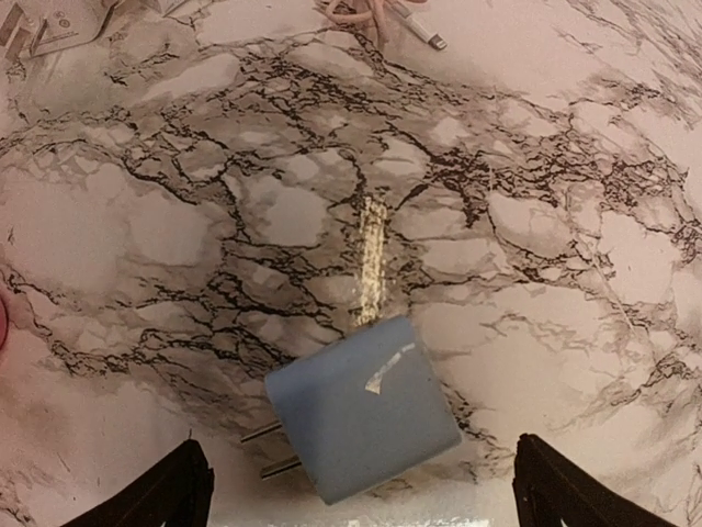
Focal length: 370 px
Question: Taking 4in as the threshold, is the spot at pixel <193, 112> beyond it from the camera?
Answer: Yep.

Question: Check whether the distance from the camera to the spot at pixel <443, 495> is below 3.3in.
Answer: Nope.

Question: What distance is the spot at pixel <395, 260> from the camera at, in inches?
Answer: 5in.

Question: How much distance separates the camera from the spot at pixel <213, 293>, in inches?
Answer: 5in.

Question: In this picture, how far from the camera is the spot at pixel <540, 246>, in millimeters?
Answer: 133mm.

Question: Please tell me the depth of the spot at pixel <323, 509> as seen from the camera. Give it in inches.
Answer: 4in.

